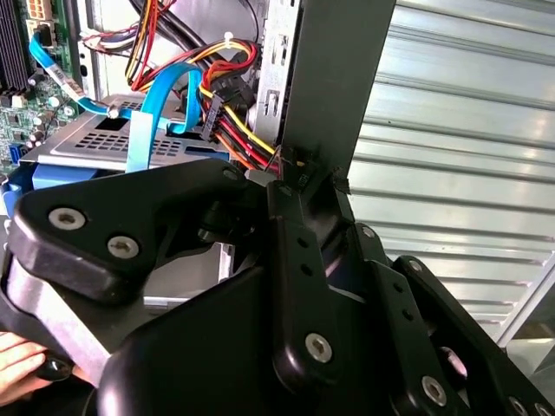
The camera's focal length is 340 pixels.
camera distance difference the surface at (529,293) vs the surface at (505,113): 0.140 metres
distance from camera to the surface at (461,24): 0.300 metres
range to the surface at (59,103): 0.281 metres
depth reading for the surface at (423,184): 0.382 metres
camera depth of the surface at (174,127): 0.231 metres
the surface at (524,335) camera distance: 0.549 metres
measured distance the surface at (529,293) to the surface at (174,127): 0.534 metres
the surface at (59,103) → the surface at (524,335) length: 0.704 metres
